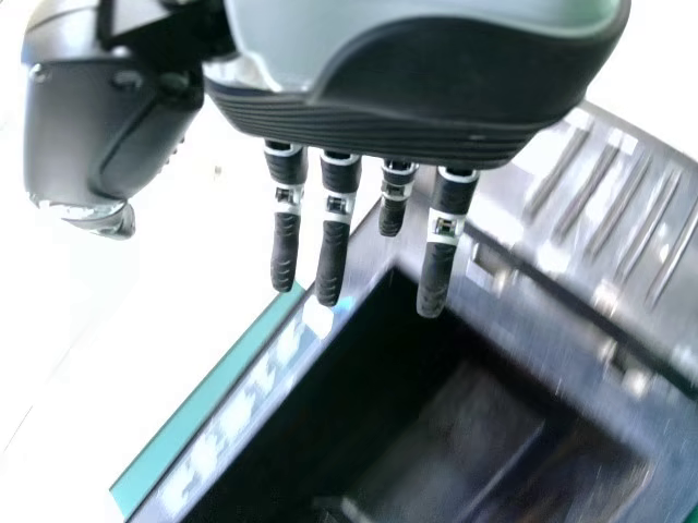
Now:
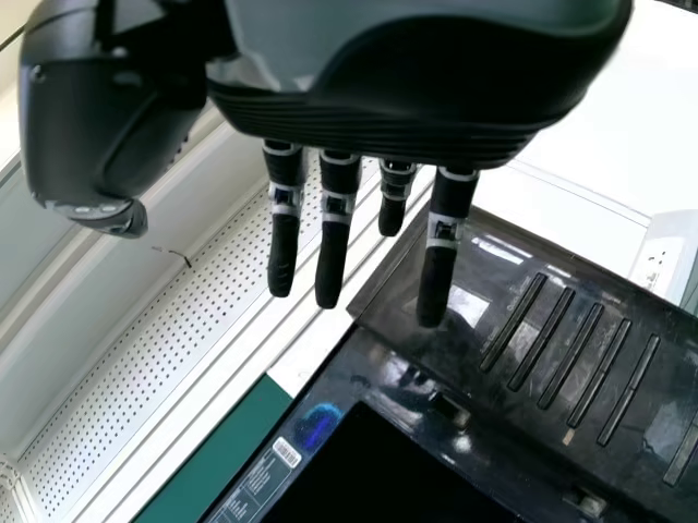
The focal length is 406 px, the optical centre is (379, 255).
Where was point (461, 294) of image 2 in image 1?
hidden
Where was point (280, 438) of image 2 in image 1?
[313, 300]
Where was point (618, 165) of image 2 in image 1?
[655, 70]
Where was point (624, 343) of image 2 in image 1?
[674, 195]
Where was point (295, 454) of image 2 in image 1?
[328, 315]
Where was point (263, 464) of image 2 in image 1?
[295, 328]
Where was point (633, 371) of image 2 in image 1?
[684, 223]
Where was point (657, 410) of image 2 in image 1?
out of view
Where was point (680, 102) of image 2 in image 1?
out of view
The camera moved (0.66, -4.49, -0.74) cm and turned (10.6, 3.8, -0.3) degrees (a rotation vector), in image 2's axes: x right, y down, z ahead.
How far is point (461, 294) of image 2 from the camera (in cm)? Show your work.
Match in image 1: hidden, so can't triangulate
Depth by eye ~ 24.0 cm
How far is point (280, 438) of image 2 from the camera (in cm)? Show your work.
Match in image 1: (313, 300)
Lens distortion: too large to triangulate
Depth by eye ~ 23.8 cm
